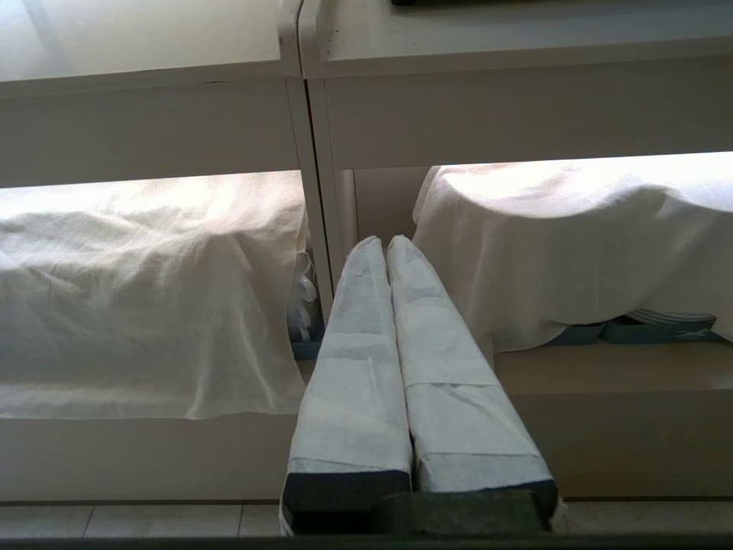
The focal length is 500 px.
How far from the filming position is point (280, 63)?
41.3 centimetres

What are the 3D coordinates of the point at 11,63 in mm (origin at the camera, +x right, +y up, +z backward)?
(-332, 197, -453)

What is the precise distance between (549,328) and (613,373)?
0.395ft

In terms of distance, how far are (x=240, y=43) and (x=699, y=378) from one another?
77.9cm

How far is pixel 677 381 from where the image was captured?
0.769 m

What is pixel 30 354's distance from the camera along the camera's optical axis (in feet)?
2.538

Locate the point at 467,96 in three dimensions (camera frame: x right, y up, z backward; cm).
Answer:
(8.6, 15.4, -44.1)

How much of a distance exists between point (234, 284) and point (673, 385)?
0.665 m

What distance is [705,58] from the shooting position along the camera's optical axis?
1.384 feet

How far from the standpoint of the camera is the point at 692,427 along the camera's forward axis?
0.825 metres

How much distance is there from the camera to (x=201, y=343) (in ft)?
2.425

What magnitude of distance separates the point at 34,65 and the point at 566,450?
922mm

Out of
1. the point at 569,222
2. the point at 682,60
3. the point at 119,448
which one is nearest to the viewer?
the point at 682,60

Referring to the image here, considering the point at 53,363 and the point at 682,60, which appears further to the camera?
the point at 53,363

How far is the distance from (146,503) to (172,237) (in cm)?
64.6

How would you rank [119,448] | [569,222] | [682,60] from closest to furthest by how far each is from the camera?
[682,60] → [569,222] → [119,448]

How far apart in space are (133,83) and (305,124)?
151 mm

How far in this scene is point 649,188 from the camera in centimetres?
67.8

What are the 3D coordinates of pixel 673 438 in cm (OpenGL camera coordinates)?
(50.8, -27.2, -85.3)

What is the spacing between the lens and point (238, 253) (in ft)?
2.307

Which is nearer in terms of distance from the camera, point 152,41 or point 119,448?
point 152,41

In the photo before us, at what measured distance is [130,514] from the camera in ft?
3.353

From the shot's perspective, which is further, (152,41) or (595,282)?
(595,282)
